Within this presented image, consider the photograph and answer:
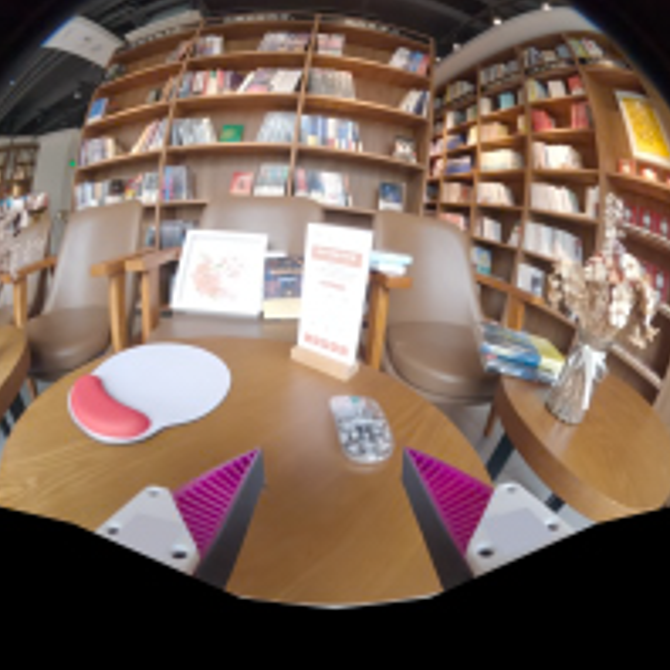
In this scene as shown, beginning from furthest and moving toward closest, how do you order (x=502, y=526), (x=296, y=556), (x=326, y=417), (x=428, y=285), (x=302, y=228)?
(x=428, y=285), (x=302, y=228), (x=326, y=417), (x=296, y=556), (x=502, y=526)

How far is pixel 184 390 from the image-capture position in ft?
1.17

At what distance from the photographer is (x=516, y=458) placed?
1.00 meters

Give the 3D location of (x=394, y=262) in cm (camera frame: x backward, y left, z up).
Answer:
(-76.2, -15.7, 19.4)

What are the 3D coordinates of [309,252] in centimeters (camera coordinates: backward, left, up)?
(-42.8, 3.8, 12.3)

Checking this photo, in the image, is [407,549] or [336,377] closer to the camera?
[407,549]

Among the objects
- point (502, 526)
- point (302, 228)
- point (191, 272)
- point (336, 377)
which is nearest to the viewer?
point (502, 526)

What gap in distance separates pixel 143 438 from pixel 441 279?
1.11m

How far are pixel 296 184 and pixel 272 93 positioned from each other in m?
0.68

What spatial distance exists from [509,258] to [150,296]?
293.8 cm

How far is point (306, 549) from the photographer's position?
188mm

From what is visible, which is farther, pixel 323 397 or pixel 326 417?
pixel 323 397

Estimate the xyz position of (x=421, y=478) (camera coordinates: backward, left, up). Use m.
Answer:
(-0.116, -0.038, -0.063)

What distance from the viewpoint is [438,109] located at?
120.55 inches

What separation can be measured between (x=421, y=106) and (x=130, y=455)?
2324mm

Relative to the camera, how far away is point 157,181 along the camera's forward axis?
5.052 feet

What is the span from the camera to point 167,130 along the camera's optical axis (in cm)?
134.4

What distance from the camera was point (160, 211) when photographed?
1648 millimetres

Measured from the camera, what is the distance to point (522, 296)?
0.93 m

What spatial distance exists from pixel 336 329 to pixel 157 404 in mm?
276

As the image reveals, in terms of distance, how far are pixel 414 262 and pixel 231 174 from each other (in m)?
1.57

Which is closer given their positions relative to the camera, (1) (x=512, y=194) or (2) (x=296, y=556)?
(2) (x=296, y=556)

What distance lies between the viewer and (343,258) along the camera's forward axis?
40.5cm
